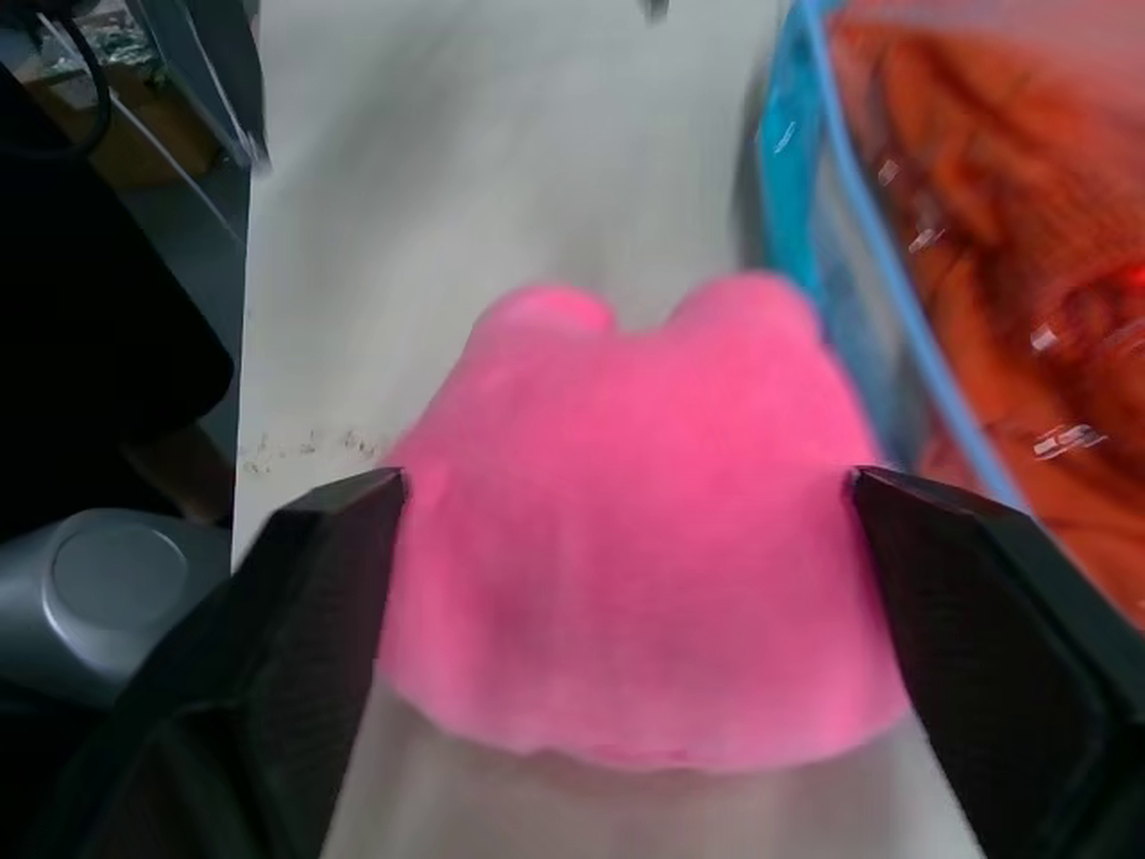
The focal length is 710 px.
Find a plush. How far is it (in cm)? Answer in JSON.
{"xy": [634, 582], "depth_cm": 9.3}
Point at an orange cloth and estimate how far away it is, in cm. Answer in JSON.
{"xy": [1004, 170], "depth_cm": 15.5}
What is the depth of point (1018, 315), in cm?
14.2
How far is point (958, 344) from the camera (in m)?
0.15
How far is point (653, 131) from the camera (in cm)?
24.4
